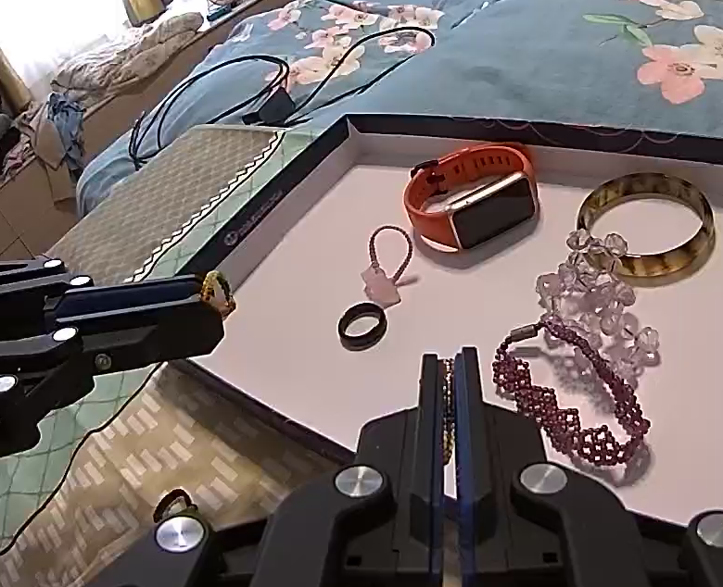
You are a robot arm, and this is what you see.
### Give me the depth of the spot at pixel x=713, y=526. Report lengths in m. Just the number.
0.064

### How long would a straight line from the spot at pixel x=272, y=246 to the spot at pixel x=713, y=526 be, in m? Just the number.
0.292

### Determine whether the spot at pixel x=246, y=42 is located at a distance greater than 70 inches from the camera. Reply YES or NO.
NO.

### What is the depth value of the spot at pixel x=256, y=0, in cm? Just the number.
230.0

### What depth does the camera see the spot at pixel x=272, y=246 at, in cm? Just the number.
33.1

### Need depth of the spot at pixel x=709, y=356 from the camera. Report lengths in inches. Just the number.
7.0

